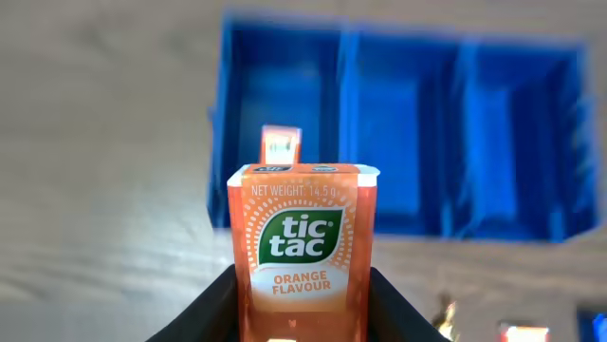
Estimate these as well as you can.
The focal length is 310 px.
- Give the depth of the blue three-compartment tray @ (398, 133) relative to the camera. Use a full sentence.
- The camera sees the blue three-compartment tray @ (398, 133) at a depth of 306 mm.
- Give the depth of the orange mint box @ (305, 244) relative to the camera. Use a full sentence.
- The camera sees the orange mint box @ (305, 244) at a depth of 77 mm.
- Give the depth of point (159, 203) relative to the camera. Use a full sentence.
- The camera sees point (159, 203) at a depth of 281 mm.
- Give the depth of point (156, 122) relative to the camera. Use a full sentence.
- The camera sees point (156, 122) at a depth of 293 mm.
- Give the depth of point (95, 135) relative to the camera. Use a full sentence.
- The camera sees point (95, 135) at a depth of 286 mm.
